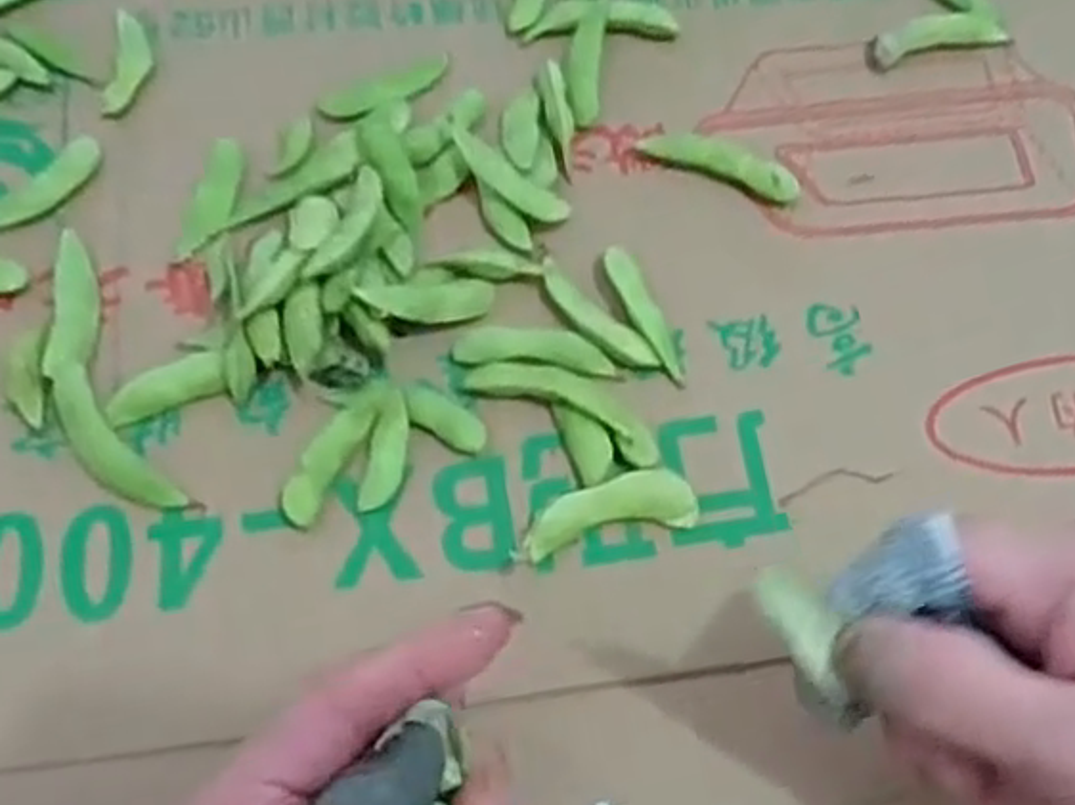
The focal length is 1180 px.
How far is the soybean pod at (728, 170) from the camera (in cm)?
40.9
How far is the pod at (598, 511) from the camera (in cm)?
34.5
